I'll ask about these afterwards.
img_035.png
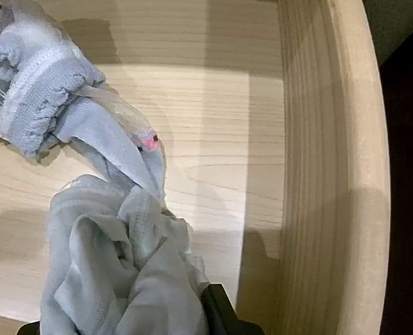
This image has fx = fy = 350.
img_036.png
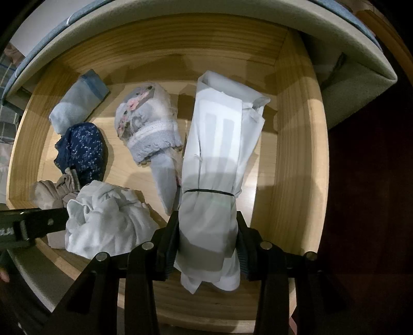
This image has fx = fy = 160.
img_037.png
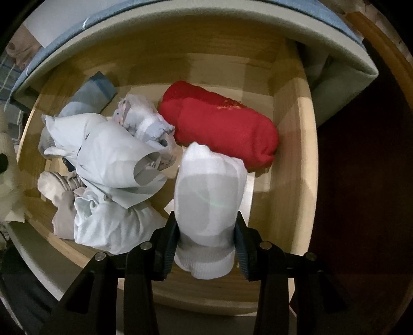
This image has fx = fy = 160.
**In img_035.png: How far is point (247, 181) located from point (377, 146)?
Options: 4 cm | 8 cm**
8 cm

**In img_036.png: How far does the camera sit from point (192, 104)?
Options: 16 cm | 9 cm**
16 cm

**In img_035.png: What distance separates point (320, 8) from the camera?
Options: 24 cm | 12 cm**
12 cm

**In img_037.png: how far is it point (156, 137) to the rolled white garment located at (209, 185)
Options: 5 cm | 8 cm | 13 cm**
8 cm

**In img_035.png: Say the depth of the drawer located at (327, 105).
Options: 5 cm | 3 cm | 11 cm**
11 cm

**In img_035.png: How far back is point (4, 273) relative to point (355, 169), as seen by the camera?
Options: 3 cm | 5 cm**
5 cm

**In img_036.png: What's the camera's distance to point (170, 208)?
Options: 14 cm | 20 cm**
14 cm

